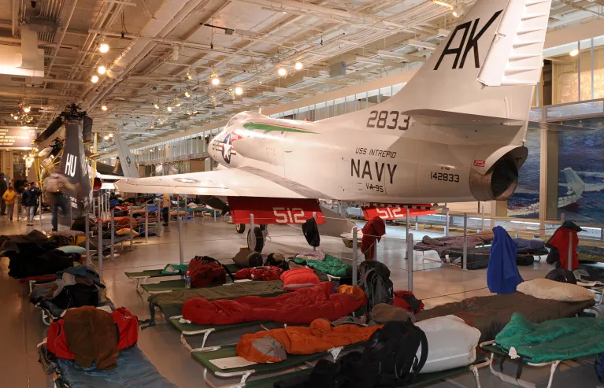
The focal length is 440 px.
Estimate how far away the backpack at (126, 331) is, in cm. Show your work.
Edge pixels: (120, 307), (128, 347)
Real size ≈ 36.3 cm
Size in pixels = √((128 − 120)² + (347 − 307)²) = 41 px
Distance = focal length × real size ÷ size in pixels = 440 × 36.3 ÷ 41 = 389.6 cm
